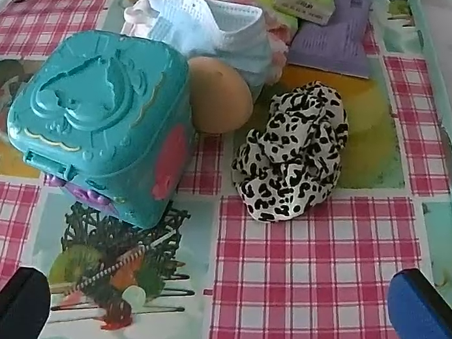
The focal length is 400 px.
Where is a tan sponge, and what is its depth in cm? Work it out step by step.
Pixel: (220, 95)
Edges: (220, 61), (224, 133)
Apparent span = sqrt((224 - 220)**2 + (133 - 61)**2) = 72 px
Real span ~ 4.3 cm
Depth = focal length * real span / apparent span = 400 * 4.3 / 72 = 23.9 cm
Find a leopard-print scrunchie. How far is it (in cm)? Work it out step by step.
Pixel: (291, 158)
Edges: (249, 129), (339, 178)
Apparent span = sqrt((339 - 249)**2 + (178 - 129)**2) = 102 px
Real span ~ 6.1 cm
Depth = focal length * real span / apparent span = 400 * 6.1 / 102 = 23.9 cm
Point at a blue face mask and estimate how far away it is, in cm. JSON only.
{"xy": [218, 29], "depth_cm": 20.0}
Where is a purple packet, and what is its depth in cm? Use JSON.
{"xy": [332, 34], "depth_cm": 28.7}
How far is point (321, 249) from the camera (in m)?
0.219
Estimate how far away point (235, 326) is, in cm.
19.7
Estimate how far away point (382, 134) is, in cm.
25.6
